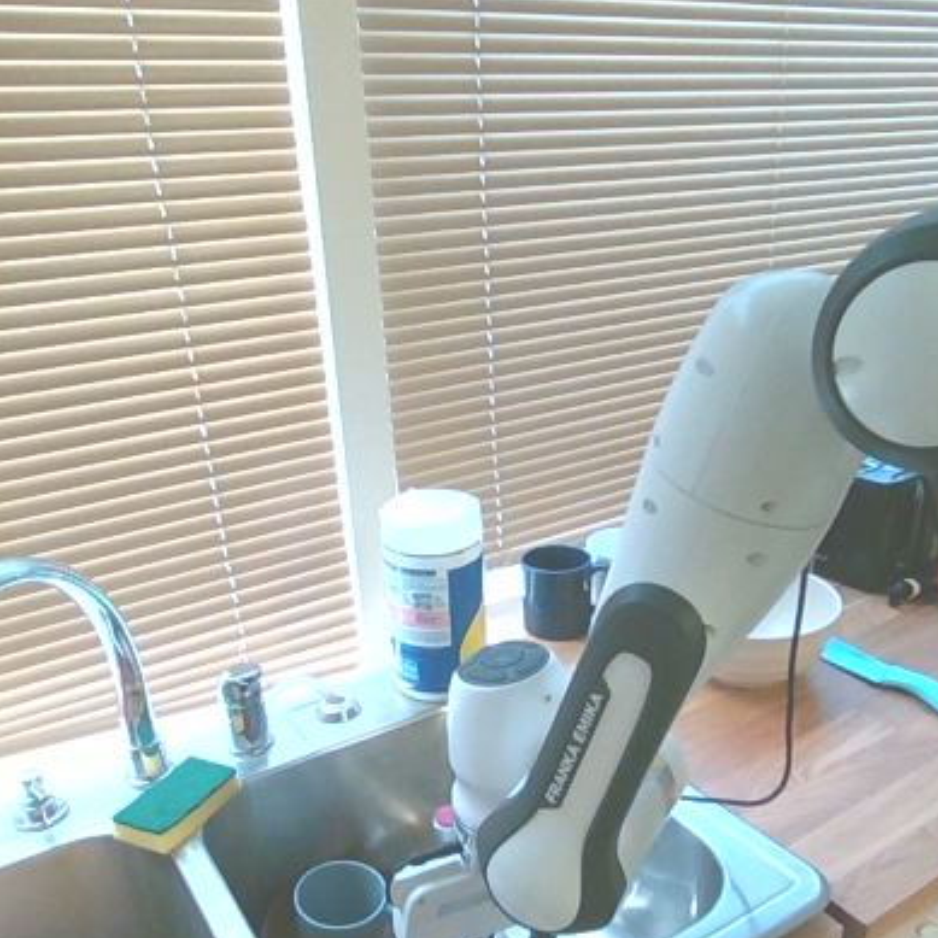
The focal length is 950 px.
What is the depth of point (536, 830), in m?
0.575
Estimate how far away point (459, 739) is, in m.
0.688
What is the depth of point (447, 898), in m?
0.740
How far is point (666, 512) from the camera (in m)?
0.517
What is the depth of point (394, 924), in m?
0.757
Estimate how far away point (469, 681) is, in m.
0.674
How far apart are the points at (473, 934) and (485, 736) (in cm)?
20.0
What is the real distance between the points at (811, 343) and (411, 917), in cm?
51.3
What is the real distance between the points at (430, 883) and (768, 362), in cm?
47.0
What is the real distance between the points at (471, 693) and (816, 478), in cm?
28.9
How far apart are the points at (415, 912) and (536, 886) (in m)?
0.189
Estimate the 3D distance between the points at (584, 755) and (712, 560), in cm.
13.5
